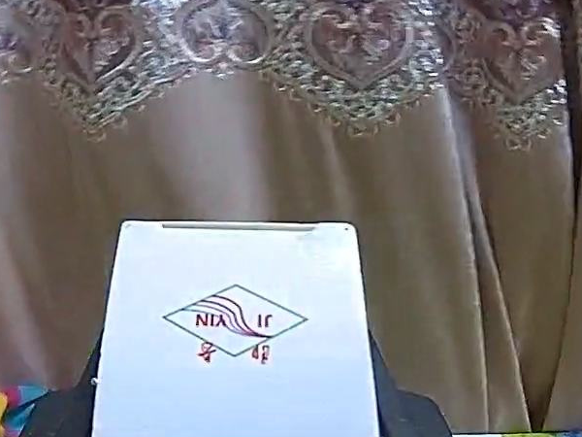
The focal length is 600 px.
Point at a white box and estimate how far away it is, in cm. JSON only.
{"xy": [234, 379], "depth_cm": 8.3}
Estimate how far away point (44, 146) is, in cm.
71.5
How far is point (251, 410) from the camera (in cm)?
8.0
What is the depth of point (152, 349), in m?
0.087
